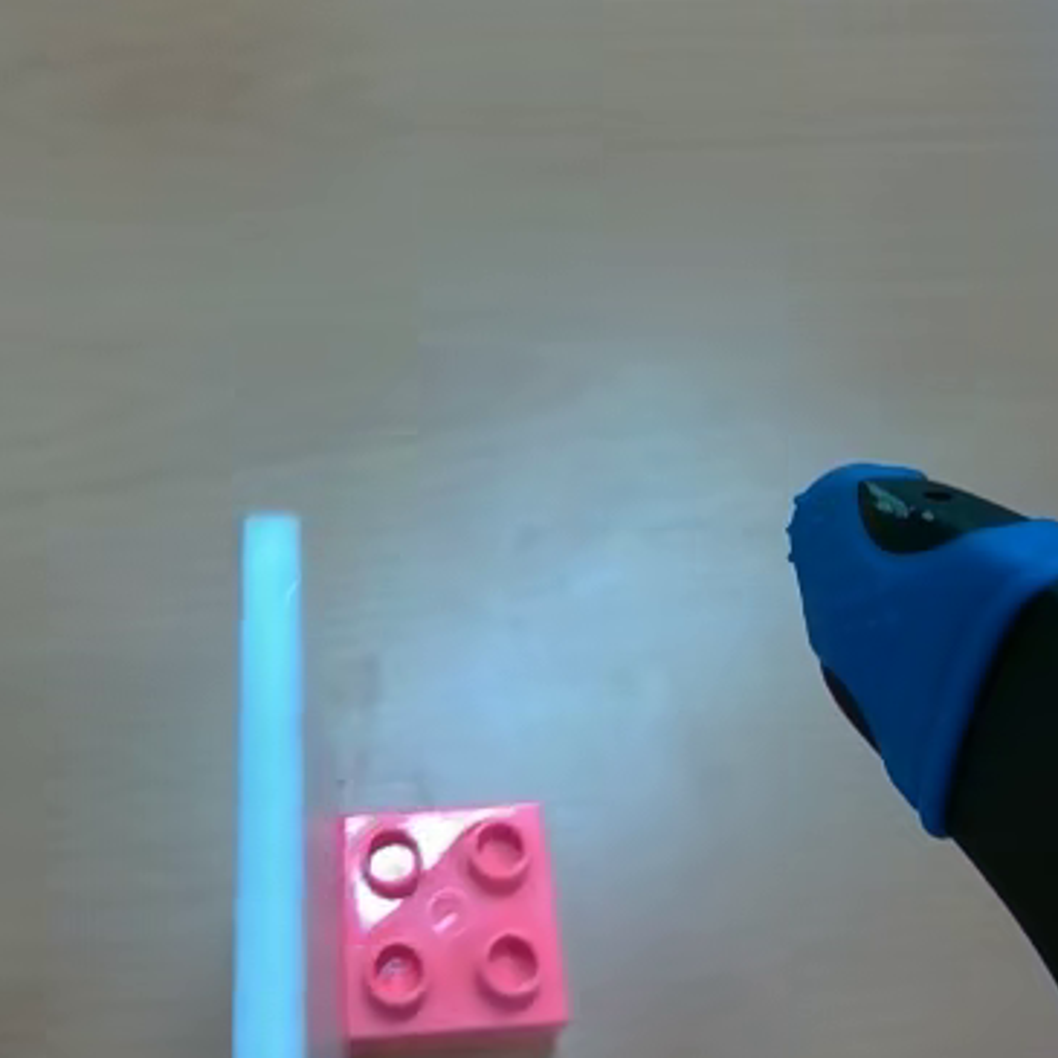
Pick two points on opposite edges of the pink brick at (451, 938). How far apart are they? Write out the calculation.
Real size ~ 3.5 cm
Endpoints: (443, 810), (458, 1039)
Apparent size = sqrt((458 - 443)**2 + (1039 - 810)**2) = 229 px
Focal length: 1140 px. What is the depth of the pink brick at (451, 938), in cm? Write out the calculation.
Depth = focal length * real size / apparent size = 1140 * 3.5 / 229 = 17.4 cm
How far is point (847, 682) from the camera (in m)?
0.10
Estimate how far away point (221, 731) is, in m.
0.21
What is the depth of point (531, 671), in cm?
22.3
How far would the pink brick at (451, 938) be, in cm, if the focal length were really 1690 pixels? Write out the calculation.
Depth = focal length * real size / apparent size = 1690 * 3.5 / 229 = 25.8 cm
